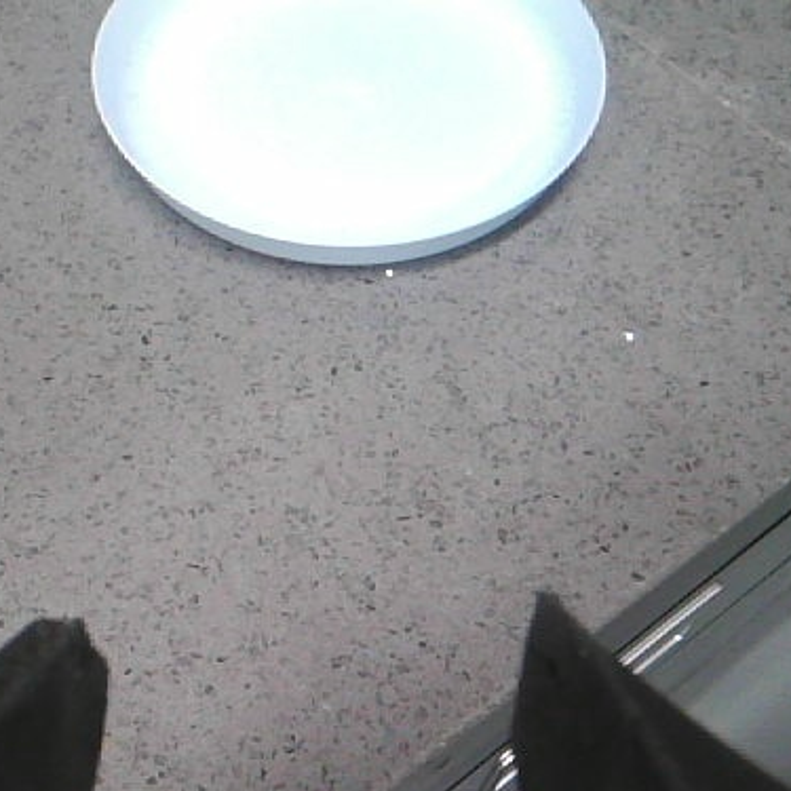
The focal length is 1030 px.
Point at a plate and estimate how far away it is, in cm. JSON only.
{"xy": [319, 131], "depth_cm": 37.8}
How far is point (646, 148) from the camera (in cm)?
37.8
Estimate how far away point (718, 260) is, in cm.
35.0
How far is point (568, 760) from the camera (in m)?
0.106
